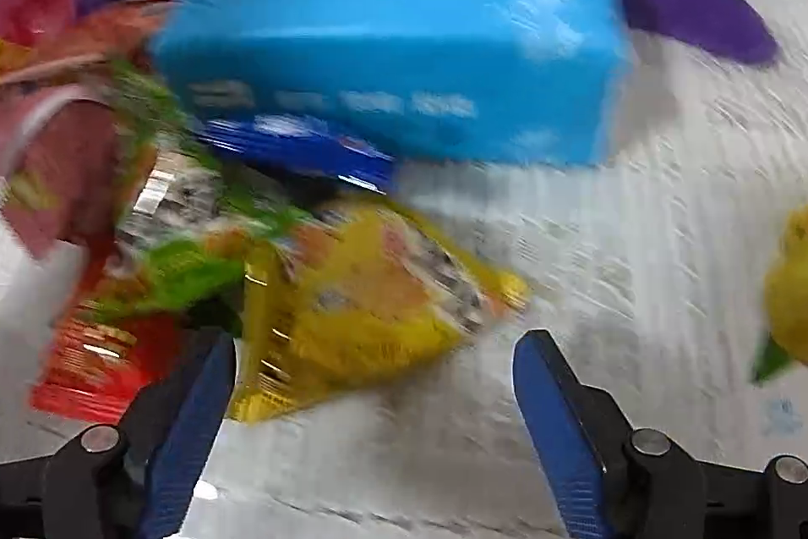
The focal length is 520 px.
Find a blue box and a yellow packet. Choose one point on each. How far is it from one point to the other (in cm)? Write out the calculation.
Blue box: at (444, 30), depth ≈ 14.1 cm
Yellow packet: at (364, 293), depth ≈ 13.0 cm
Gap across the image ≈ 7.5 cm
Depth gap = 14.1 − 13.0 = 1.1 cm
Distance = √(gap across the image² + depth gap²) = √(7.5² + 1.1²) = 7.6 cm
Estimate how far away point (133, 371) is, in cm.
13.9
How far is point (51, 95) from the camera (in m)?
0.156
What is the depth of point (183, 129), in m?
0.138
